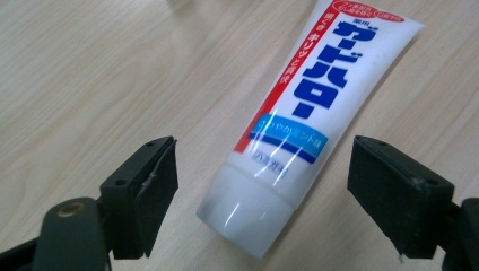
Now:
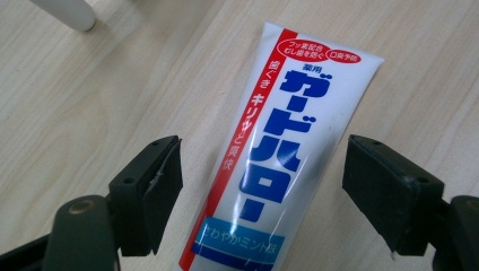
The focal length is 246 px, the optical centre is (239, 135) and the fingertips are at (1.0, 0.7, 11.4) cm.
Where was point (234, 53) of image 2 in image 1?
[291, 15]
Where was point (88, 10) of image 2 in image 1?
out of view
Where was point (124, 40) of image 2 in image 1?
out of view
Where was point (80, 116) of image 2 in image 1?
[152, 50]
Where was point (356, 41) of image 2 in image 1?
[403, 11]
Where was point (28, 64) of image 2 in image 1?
[116, 7]
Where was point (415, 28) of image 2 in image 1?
[453, 9]
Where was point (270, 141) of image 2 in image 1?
[322, 66]
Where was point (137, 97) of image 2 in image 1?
[203, 40]
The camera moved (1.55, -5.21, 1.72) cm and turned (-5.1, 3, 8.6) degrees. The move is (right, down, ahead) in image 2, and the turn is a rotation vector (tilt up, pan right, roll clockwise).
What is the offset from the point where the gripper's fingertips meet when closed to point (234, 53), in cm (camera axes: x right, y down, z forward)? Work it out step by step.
In image 1: (291, 15)
Lens distortion: small
Corrected for the turn = (291, 15) rotated by (5.1, -3, -8.6) degrees = (259, -18)
Parallax in y = -18 − 53 = -71 px
Pixels from centre = -18 − 135 = -153 px
Depth = (focal length × move down − pixels from centre × move ahead) ÷ parallax = (246 × (-5.21) − (-153) × 1.72) ÷ (-71) = (-1281.66 − (-263.16)) ÷ (-71) = -1018.5 ÷ (-71) = 14.3 cm
Right of the camera = (x − centre x) × depth ÷ focal length = (234 − 239) × 14.3 ÷ 246 = -0.3 cm
Down from the camera = (y − centre y) × depth ÷ focal length = (53 − 135) × 14.3 ÷ 246 = -4.8 cm
From the fingertips = (right, down, depth) − fingertips = (-0.3, -4.8, 14.3) − (1.0, 0.7, 11.4) = (-1.3, -5.5, 2.9) cm
Would the fingertips close on that exact spot? no
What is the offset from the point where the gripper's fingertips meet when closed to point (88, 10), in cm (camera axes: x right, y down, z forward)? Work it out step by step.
In image 1: out of view, so can't triangulate
Depth ≈ 13.6 cm
Right of the camera = (x − centre x) × depth ÷ focal length = (88 − 239) × 13.6 ÷ 246 = -8.3 cm
Down from the camera = (y − centre y) × depth ÷ focal length = (10 − 135) × 13.6 ÷ 246 = -6.9 cm
From the fingertips = (right, down, depth) − fingertips = (-8.3, -6.9, 13.6) − (1.0, 0.7, 11.4) = (-9.3, -7.6, 2.2) cm
Would the fingertips close on that exact spot? no
